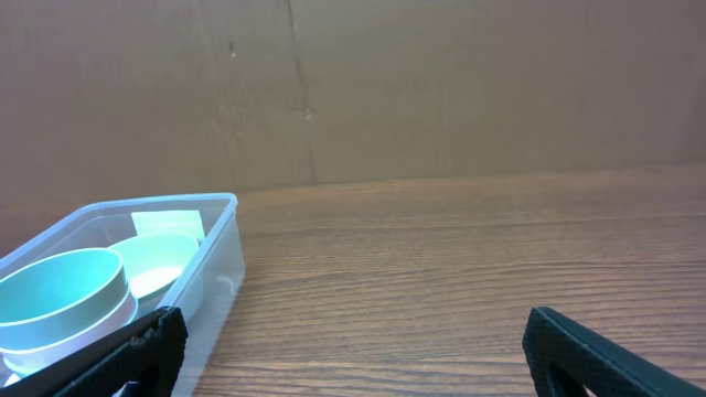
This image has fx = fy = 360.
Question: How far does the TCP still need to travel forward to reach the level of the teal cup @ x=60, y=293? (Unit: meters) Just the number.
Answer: 0.133

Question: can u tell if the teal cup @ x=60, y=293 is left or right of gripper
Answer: left

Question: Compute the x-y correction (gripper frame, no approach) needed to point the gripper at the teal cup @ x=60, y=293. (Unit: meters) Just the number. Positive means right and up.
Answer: [-0.212, -0.101]

